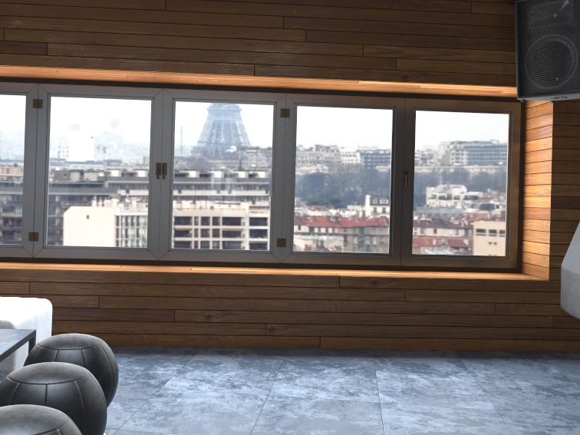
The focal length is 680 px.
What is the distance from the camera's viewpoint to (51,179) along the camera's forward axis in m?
5.20

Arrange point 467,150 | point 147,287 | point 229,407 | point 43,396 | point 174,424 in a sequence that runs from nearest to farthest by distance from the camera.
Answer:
point 43,396, point 174,424, point 229,407, point 147,287, point 467,150

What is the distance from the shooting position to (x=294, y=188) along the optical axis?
539cm

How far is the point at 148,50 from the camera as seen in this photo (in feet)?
15.7

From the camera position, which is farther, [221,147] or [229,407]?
[221,147]

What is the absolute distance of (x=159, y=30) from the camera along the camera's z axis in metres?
4.79

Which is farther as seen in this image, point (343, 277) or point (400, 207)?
point (400, 207)

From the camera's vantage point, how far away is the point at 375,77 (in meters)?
4.97

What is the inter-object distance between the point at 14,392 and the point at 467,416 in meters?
2.24

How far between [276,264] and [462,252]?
151 cm

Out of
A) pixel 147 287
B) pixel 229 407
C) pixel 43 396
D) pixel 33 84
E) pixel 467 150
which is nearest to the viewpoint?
pixel 43 396

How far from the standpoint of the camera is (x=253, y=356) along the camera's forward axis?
15.3 feet

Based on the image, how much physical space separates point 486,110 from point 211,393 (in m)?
3.27

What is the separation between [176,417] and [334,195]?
2.59 meters

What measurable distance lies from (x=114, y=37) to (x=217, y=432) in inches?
116

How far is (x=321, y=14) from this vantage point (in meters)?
4.91

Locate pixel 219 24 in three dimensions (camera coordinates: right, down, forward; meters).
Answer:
(-0.51, -1.39, 4.84)

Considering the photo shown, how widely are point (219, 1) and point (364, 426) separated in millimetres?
3113

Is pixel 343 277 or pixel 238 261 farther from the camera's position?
pixel 238 261

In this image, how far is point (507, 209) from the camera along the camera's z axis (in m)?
5.58

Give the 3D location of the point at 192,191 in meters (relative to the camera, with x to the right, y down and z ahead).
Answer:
(-0.77, -0.21, 5.32)

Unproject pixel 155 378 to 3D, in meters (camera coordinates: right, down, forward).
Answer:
(-0.79, 0.94, 3.99)

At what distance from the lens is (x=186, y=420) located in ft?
10.7
